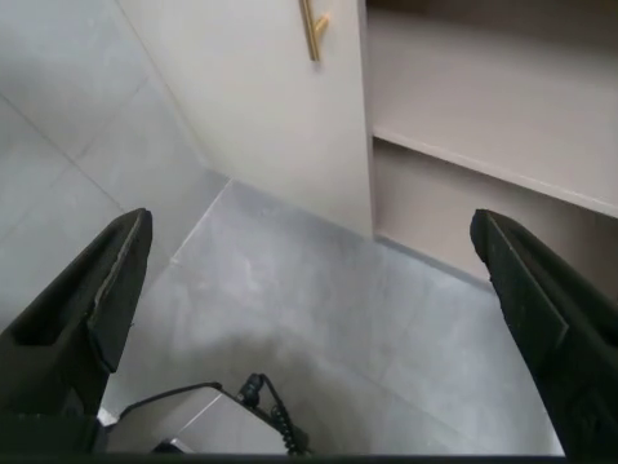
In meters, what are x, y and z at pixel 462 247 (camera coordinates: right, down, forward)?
(0.270, 0.028, 0.772)

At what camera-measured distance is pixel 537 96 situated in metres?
0.58

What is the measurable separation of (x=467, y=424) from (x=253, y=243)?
57.6cm

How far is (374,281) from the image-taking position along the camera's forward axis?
36.06 inches

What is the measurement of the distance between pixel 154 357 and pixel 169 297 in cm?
13.9

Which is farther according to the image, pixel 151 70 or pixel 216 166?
pixel 216 166

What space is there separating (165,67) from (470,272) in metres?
0.62

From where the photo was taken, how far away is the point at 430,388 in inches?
31.98

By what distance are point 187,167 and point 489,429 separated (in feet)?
2.59

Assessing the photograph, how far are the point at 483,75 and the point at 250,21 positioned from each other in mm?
339

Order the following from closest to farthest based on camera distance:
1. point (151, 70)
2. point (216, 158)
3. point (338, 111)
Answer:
point (338, 111)
point (151, 70)
point (216, 158)

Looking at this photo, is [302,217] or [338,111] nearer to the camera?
[338,111]

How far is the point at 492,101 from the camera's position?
0.58 m

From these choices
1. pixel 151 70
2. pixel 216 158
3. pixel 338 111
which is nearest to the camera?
pixel 338 111

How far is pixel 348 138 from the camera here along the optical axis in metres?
0.58

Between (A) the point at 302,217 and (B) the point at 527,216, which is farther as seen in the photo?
(A) the point at 302,217

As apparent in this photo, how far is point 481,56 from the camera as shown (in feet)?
2.06

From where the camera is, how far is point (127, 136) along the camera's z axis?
76.1 cm

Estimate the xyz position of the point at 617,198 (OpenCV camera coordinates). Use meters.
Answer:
(0.336, -0.037, 0.482)

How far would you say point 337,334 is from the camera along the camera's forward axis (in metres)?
0.89

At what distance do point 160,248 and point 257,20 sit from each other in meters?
0.64

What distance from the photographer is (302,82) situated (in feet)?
1.73

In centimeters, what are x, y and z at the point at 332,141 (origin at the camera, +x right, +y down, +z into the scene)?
(3.0, -12.9, 60.7)
